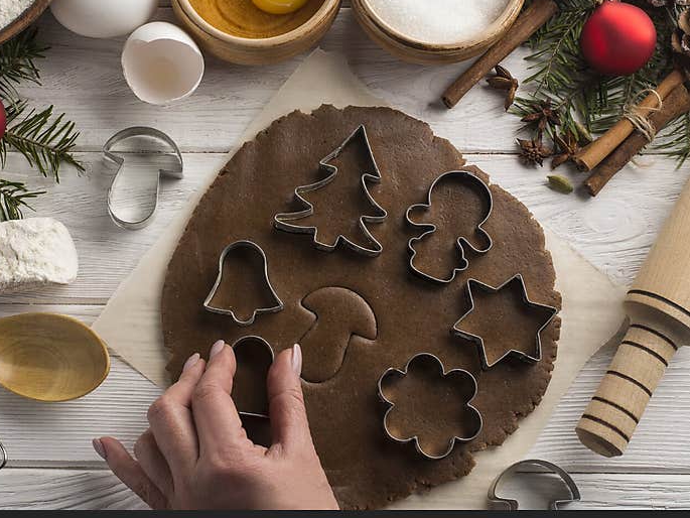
What is the depth value of the gingerbread dough located at [368, 278]? Measure in centimetres. A rough figure will do. Just the number. Answer: 59
Can you estimate how wide the gingerbread dough located at [368, 278] actually is? Measure in centimetres. A rough figure will do. Just the number. Answer: 21
Guess how far the cinnamon stick located at [639, 140] is from the lens. Measure in centimetres. A rough figure will do. Just the number. Answer: 59
